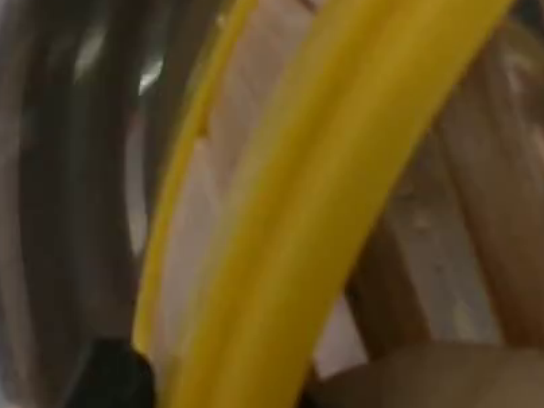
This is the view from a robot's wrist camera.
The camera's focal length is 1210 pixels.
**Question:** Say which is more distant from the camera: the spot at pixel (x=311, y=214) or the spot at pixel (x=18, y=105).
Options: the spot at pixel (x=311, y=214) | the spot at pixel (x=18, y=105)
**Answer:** the spot at pixel (x=18, y=105)

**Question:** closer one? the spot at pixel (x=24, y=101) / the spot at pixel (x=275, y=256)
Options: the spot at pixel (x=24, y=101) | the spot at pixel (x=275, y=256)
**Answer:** the spot at pixel (x=275, y=256)

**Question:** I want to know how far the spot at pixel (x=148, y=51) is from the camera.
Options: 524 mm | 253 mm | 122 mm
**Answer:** 253 mm

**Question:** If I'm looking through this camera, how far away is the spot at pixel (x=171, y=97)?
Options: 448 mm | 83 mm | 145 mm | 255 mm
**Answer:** 255 mm

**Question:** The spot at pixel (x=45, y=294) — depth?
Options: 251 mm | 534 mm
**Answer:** 251 mm

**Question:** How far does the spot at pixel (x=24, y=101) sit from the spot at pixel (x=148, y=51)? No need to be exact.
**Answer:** 28 mm.

